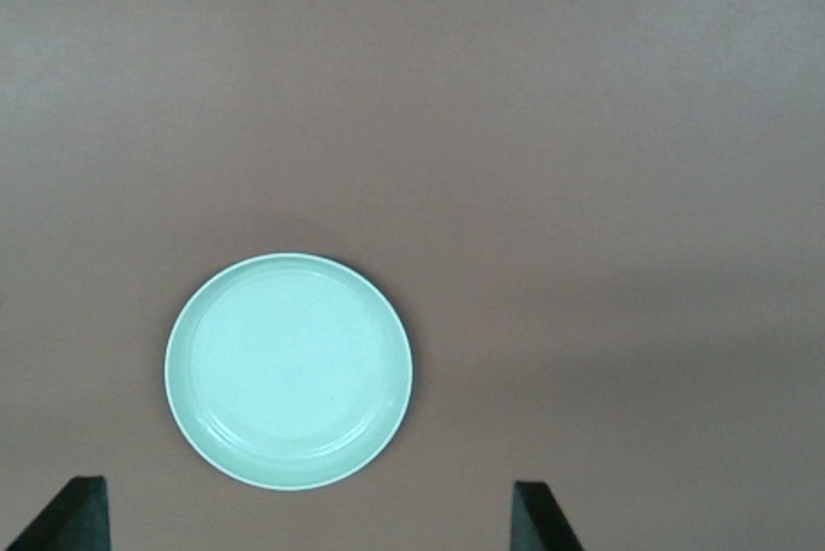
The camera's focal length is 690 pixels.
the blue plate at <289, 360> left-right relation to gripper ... left
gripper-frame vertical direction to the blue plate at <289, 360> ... down
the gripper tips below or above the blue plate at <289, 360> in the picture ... below
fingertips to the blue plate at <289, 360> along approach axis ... 399 mm
